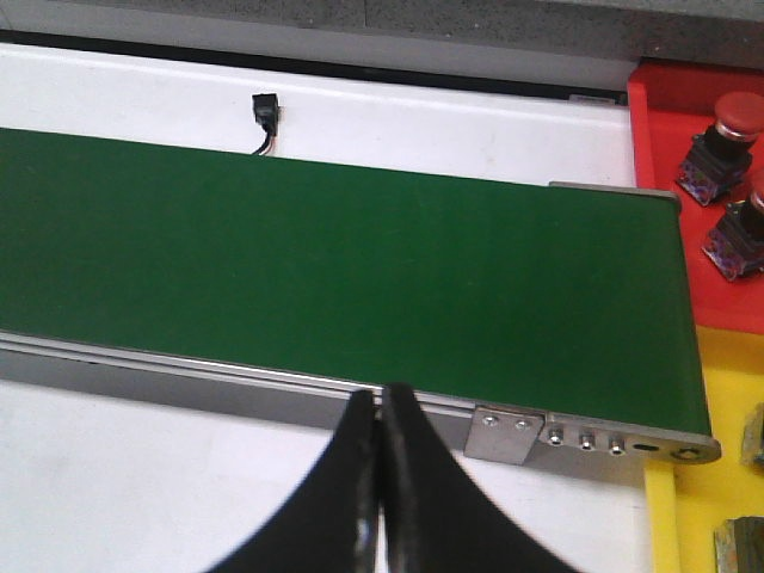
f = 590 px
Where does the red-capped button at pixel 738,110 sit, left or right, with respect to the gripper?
right
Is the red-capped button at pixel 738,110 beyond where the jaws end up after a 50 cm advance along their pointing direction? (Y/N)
N
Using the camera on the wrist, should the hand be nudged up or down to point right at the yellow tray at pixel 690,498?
down
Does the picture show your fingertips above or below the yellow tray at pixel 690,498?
above
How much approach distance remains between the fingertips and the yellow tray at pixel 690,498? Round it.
about 16 cm
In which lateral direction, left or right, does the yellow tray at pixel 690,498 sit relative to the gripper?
right
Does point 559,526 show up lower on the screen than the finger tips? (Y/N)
Y
